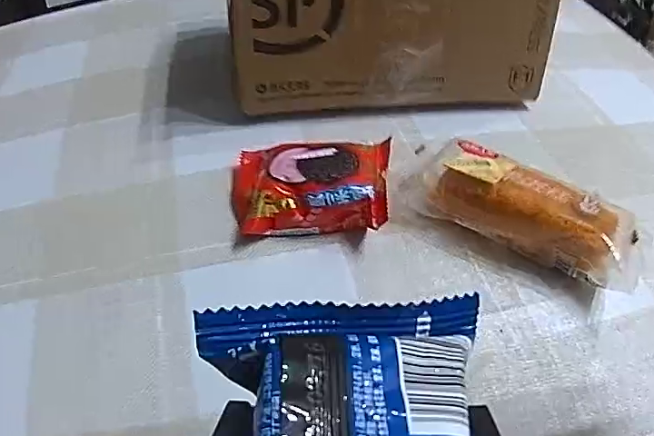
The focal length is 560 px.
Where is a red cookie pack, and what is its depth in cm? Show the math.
Pixel: (315, 186)
Endpoints: (230, 193), (386, 184)
Size in the image = √((386 - 230)² + (193 - 184)²) = 156 px
Physical size ≈ 9.2 cm
Depth = focal length × physical size / size in the image = 560 × 9.2 / 156 = 33.0 cm
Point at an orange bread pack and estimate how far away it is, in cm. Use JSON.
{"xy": [533, 209], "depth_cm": 29.1}
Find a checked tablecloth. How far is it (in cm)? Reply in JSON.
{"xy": [11, 250], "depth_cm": 29.9}
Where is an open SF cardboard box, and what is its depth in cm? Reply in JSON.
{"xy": [388, 18], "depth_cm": 34.6}
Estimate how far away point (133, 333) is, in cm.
26.6
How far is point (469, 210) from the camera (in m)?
0.310
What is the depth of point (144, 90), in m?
0.422
